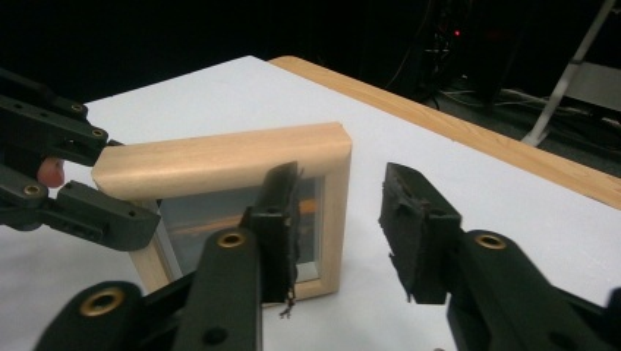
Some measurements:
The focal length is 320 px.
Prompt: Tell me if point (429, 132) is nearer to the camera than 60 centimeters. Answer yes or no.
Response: Yes.

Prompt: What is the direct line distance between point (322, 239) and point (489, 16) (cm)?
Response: 196.2 centimeters.

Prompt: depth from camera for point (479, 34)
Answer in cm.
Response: 175.0 centimeters.

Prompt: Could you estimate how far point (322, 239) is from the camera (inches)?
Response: 7.5 inches.

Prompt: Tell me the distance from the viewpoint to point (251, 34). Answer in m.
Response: 1.262 meters.

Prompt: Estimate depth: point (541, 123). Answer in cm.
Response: 143.9 centimeters.

